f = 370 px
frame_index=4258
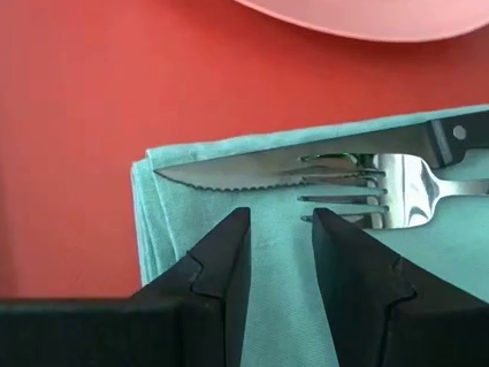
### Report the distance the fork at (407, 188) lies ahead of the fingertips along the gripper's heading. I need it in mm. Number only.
35

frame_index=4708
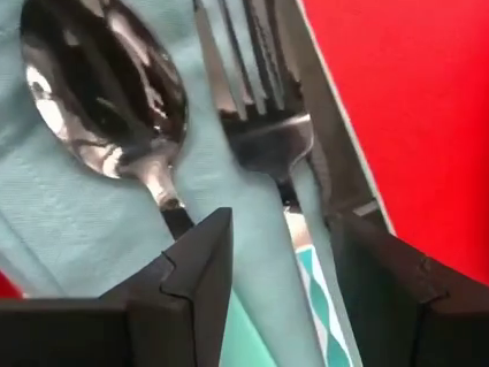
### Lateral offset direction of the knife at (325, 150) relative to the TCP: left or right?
right

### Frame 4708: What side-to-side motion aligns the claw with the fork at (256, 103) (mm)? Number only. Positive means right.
-9

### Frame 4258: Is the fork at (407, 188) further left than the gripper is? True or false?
False.

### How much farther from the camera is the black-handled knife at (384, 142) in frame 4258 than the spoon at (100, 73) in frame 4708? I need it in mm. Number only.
37

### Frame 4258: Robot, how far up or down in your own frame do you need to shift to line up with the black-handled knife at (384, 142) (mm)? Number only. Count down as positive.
-14

